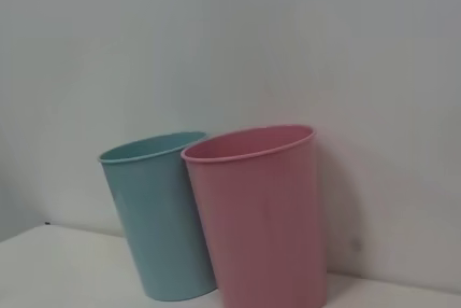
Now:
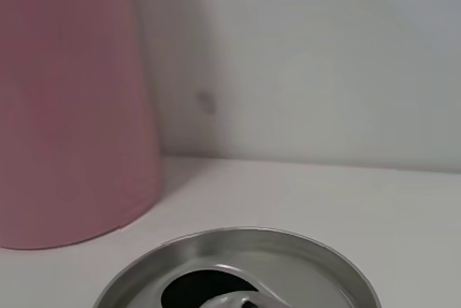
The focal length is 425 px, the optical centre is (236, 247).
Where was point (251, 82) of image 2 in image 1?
[384, 237]
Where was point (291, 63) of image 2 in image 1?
[409, 229]
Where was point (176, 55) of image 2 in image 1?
[339, 219]
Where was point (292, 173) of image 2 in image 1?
[408, 293]
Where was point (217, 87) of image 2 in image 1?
[363, 238]
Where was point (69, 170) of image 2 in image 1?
[281, 288]
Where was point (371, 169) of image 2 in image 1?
out of view
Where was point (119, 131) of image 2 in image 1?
[307, 269]
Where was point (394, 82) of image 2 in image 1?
out of view
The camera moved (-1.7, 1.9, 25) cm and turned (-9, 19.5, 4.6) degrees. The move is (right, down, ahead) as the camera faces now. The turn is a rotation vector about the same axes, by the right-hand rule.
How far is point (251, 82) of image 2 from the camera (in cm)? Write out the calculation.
Match in image 1: (384, 237)
Lens distortion: small
Corrected for the turn = (384, 237) rotated by (9, -19.5, -4.6) degrees = (231, 166)
Shift in y = 166 - 82 = 84 px
Pixels from centre = 166 - 247 = -81 px
Depth = (focal length * move down - pixels from centre * move ahead) / shift = (425 * 1.9 - (-81) * 25) / 84 = (807.5 - (-2025)) / 84 = 2832.5 / 84 = 33.7 cm
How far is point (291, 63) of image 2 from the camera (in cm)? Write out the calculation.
Match in image 1: (409, 229)
Lens distortion: small
Corrected for the turn = (409, 229) rotated by (9, -19.5, -4.6) degrees = (253, 157)
Shift in y = 157 - 63 = 94 px
Pixels from centre = 157 - 247 = -90 px
Depth = (focal length * move down - pixels from centre * move ahead) / shift = (425 * 1.9 - (-90) * 25) / 94 = (807.5 - (-2250)) / 94 = 3057.5 / 94 = 32.5 cm
